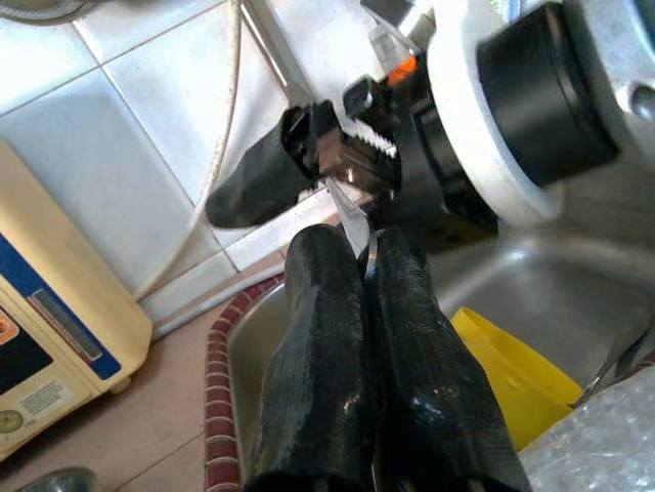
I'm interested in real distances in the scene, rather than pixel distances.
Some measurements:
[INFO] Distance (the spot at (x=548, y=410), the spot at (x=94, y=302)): 339 mm.
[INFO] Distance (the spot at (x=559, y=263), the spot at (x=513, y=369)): 257 mm.
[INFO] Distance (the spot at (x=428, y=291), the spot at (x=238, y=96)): 459 mm.
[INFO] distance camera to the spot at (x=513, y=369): 261 mm.
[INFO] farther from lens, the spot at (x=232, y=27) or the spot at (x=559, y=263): The spot at (x=559, y=263).
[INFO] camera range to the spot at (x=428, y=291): 76 mm.
